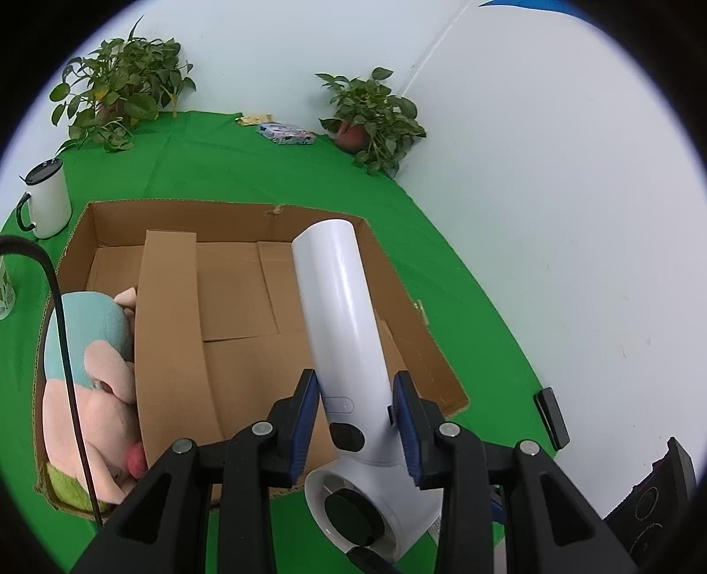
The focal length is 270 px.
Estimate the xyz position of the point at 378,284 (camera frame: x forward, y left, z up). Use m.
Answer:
(0.435, -0.036, 0.034)

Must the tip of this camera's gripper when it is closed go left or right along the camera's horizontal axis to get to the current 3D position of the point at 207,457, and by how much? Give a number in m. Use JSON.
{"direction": "left", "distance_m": 0.044}

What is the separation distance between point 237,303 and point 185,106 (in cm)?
93.6

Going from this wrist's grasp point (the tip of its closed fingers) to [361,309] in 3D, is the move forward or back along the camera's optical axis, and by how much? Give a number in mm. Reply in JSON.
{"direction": "back", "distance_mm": 19}

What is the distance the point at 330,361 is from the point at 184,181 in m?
0.544

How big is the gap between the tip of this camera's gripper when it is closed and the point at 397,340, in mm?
283

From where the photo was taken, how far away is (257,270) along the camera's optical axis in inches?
14.80

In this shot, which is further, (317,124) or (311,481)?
(317,124)

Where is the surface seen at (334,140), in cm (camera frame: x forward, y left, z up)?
(101.4, 9.4, 71.6)

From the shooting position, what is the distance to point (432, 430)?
76mm

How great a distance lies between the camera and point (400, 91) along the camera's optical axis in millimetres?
905

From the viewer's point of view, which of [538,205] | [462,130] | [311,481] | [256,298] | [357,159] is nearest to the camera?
[311,481]

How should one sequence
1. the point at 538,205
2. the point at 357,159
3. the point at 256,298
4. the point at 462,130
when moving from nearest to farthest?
the point at 256,298, the point at 538,205, the point at 462,130, the point at 357,159

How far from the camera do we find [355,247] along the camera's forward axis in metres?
0.118

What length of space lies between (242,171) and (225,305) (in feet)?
1.302

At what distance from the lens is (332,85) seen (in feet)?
2.632

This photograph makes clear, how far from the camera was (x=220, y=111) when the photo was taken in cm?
74.0

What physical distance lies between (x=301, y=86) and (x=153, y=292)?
3.404ft

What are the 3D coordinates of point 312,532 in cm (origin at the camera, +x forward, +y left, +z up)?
(20.2, 4.5, -23.0)

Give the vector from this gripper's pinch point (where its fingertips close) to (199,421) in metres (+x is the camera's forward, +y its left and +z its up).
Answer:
(0.027, 0.111, -0.047)

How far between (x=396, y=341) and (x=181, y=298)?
0.991 ft

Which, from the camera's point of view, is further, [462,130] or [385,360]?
[462,130]

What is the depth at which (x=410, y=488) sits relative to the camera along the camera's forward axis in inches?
3.53

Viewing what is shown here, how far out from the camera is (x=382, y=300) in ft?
1.411

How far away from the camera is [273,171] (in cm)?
60.4

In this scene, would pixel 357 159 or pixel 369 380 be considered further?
pixel 357 159
